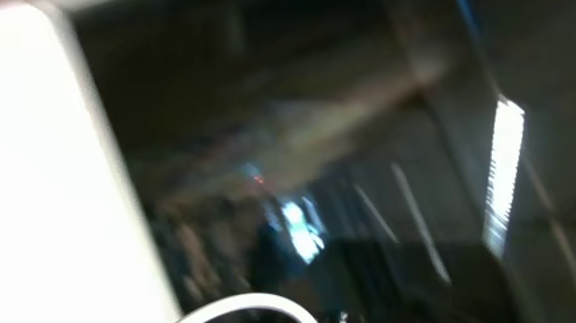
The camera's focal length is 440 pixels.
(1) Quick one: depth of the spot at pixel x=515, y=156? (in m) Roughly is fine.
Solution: About 2.10m
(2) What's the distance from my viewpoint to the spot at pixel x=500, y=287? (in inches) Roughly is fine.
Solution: About 94in
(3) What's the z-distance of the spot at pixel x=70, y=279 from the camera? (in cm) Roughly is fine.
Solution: About 53cm
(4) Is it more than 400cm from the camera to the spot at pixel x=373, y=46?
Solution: No
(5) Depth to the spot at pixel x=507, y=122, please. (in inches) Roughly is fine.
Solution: About 80in
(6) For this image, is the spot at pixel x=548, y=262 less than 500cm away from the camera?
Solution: Yes
